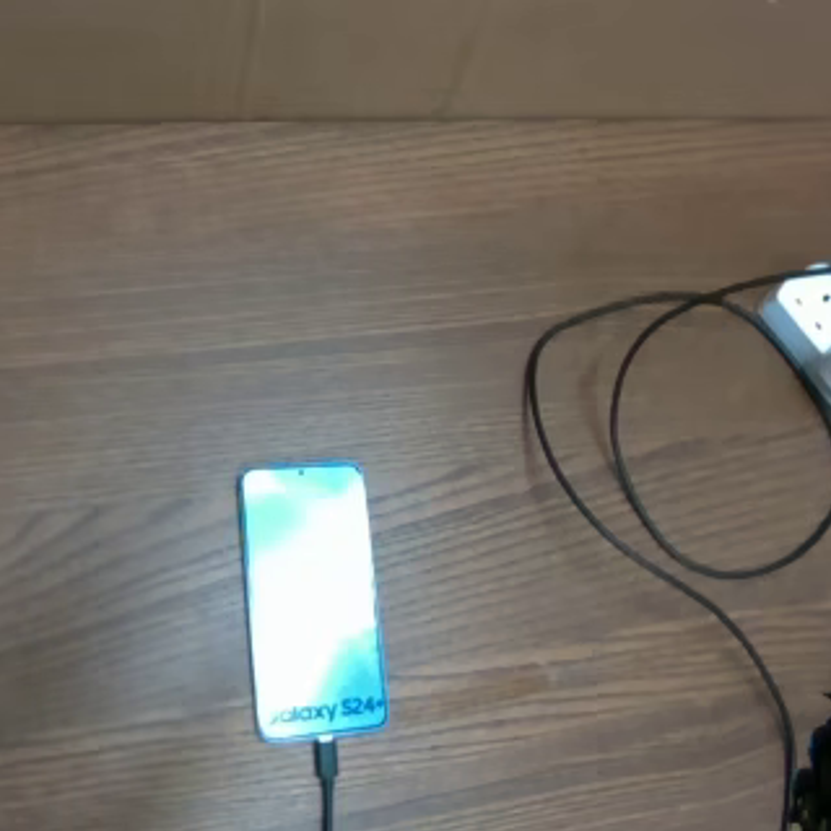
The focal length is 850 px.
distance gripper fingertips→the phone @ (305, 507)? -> 41.4 cm
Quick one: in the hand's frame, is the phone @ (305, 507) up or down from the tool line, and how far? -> down by 17.2 cm
